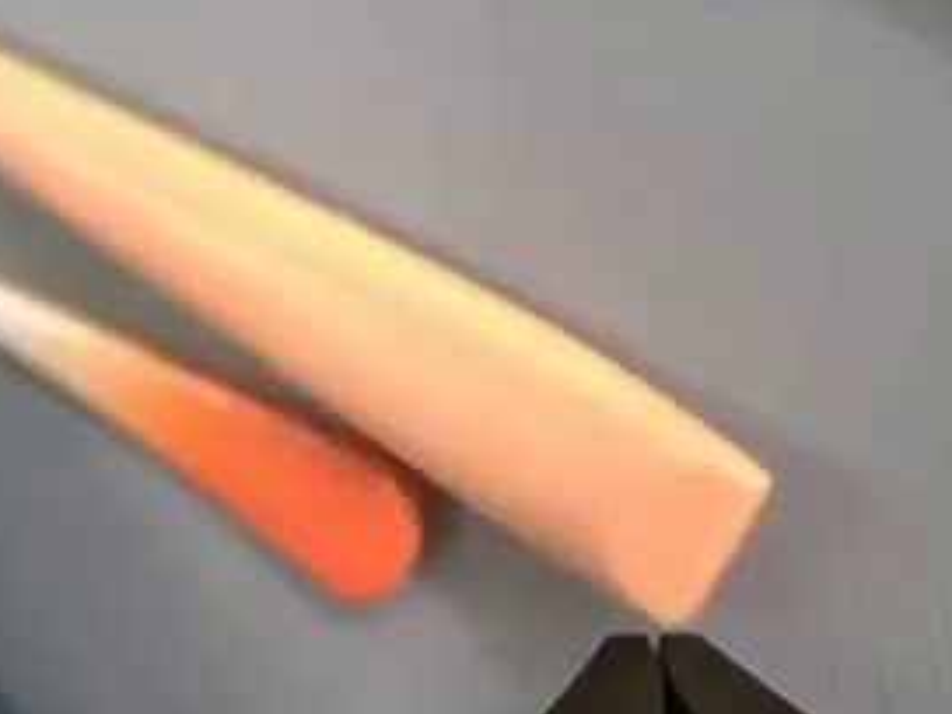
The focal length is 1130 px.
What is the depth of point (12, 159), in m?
0.122
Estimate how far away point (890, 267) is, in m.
0.109
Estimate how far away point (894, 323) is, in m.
0.110
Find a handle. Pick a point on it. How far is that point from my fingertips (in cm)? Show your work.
Where the fingertips would meet: at (664, 678), depth ≈ 10.9 cm
Handle: at (484, 397), depth ≈ 10.8 cm
Ahead = object depth - fingertip depth = 10.8 - 10.9 = -0.1 cm
Right of the fingertips ≈ -1.7 cm
Down from the fingertips ≈ -2.7 cm
Distance = √(ahead² + right² + down²) = √((-0.1)² + (-1.7)² + (-2.7)²) = 3.2 cm
